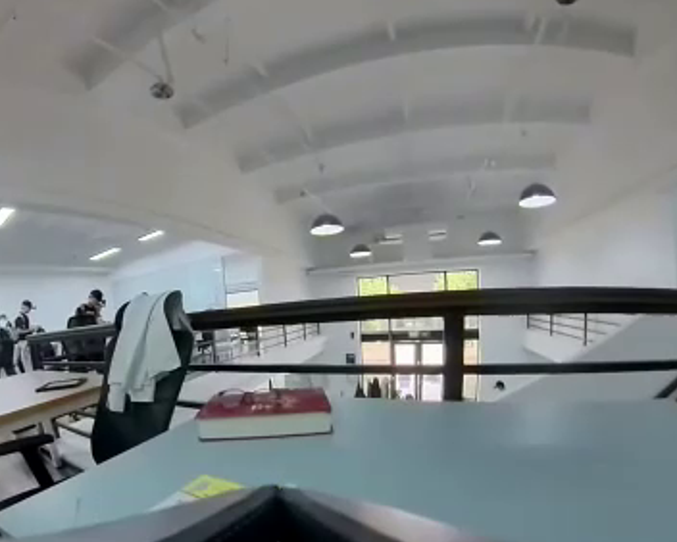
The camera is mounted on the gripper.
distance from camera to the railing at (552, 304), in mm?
Approx. 764 mm
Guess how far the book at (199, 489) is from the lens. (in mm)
Approx. 295 mm
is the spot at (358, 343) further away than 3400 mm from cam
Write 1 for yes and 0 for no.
1
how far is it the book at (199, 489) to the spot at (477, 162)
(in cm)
Approx. 566.9 cm
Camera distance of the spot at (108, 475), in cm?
Approx. 30.0 cm
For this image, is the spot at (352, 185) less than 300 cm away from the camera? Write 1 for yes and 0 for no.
0
